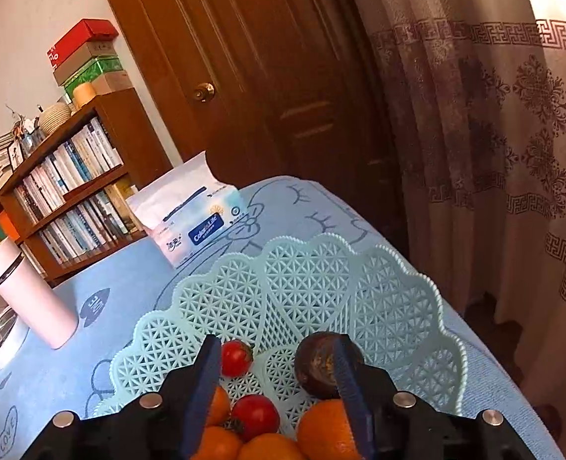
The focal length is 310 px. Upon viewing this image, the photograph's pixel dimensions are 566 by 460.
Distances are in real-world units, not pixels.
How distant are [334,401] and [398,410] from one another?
0.074 m

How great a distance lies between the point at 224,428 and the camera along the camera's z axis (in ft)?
0.476

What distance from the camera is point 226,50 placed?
92.4cm

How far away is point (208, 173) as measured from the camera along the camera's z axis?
16.50 inches

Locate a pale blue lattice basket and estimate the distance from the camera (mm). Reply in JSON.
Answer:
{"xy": [308, 284], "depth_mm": 216}

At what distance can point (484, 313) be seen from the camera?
83.5 centimetres

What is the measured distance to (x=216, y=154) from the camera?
1119mm

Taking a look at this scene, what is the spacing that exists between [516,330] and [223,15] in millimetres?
1416

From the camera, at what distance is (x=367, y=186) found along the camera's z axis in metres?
1.132

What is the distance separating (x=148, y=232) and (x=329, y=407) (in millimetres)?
336

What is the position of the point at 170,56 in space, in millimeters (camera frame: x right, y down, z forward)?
(-400, -648, 931)

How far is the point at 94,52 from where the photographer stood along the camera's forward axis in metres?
0.793

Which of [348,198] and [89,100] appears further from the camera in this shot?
[348,198]

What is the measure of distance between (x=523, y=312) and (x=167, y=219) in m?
0.931

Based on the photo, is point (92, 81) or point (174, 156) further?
point (174, 156)

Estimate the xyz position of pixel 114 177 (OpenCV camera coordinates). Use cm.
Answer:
(-59.0, -20.0, 95.0)

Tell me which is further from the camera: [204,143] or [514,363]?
[204,143]

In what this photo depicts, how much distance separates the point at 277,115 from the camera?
1.036m
